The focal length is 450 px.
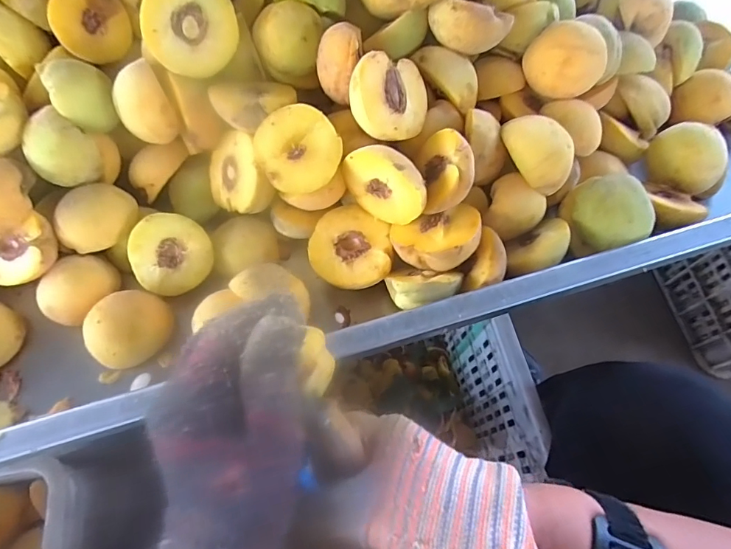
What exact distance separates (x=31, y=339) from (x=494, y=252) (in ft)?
1.30

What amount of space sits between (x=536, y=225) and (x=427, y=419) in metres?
0.41

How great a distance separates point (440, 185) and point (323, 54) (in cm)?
14.6

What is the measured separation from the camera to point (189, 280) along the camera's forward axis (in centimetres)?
38.9

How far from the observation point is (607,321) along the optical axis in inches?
32.38

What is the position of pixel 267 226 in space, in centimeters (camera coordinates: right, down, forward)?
(-8.9, -4.3, 40.8)

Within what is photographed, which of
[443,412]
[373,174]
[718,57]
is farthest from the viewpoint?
[443,412]

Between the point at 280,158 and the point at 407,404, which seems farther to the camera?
the point at 407,404

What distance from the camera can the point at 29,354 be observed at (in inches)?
14.91

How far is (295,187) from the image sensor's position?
0.36 meters

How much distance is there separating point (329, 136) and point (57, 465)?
428mm

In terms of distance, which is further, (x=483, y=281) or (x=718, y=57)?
(x=718, y=57)

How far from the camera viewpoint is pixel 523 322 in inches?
33.42

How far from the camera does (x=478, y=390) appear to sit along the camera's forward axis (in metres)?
0.65

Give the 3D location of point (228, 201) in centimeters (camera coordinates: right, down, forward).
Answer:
(-12.2, -6.5, 39.7)

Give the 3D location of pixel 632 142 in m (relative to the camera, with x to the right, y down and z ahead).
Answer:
(0.262, -0.130, 0.440)

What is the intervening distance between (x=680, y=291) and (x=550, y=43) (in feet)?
2.06

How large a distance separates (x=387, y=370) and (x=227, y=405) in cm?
54.3

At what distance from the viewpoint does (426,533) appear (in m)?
0.21

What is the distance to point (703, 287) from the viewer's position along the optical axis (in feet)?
2.45

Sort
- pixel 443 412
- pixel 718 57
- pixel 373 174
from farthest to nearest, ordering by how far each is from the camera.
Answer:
pixel 443 412 > pixel 718 57 > pixel 373 174

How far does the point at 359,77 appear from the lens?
33.7cm
